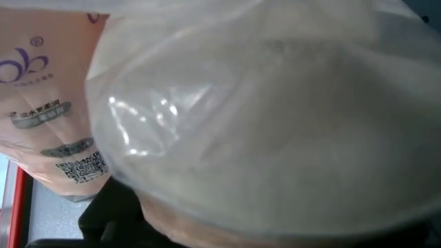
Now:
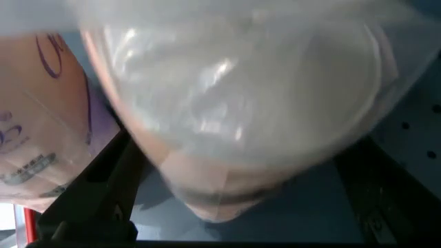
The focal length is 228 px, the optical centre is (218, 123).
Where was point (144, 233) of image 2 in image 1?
hidden
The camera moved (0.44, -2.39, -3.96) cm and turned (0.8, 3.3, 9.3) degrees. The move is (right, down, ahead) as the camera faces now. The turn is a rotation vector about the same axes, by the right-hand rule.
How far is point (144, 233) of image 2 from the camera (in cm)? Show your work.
Same point in image 1: hidden, so can't triangulate
Depth by eye ~ 21.3 cm
